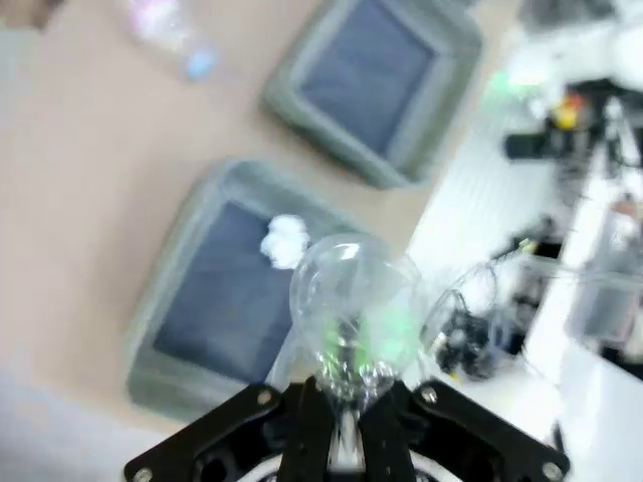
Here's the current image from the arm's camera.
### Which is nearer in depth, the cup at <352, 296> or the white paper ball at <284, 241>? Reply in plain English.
Of the white paper ball at <284, 241> and the cup at <352, 296>, the one nearer the lens is the cup.

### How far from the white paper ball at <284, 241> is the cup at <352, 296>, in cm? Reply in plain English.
distance from the cup at <352, 296> to the white paper ball at <284, 241> is roughly 30.9 cm

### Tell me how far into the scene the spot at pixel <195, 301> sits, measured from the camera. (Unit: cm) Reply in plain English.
The z-distance from the camera to the spot at pixel <195, 301> is 41.5 cm.

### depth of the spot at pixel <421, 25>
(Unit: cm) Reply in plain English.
Relative to the camera, the spot at pixel <421, 25> sits at a depth of 47.1 cm.

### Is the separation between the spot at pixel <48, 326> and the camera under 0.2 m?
no

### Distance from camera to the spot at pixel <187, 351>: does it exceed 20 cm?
yes

